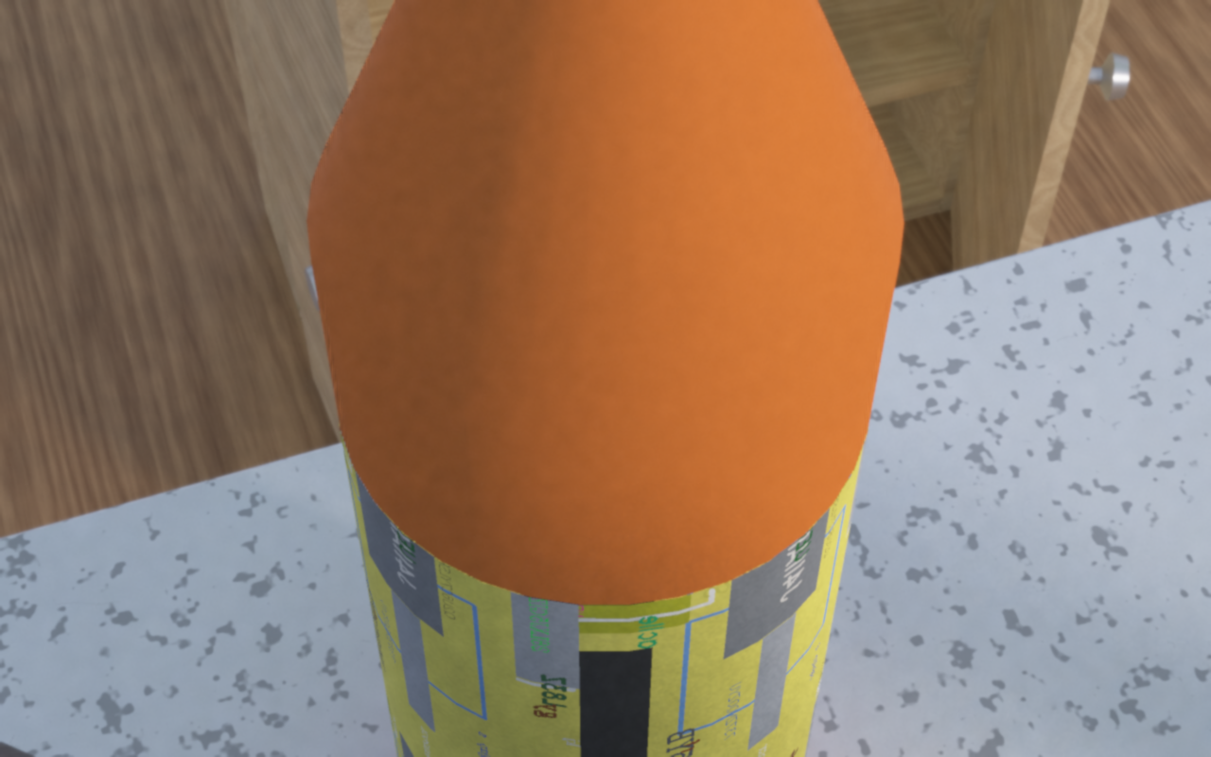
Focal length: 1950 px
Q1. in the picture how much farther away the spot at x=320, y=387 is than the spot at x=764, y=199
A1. 1.210 m.

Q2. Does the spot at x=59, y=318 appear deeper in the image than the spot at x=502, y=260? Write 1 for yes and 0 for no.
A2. 1

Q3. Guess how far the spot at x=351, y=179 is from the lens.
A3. 0.232 m.

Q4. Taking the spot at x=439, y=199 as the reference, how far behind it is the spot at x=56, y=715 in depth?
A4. 0.193 m.

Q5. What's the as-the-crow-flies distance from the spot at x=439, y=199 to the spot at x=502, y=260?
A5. 0.010 m.

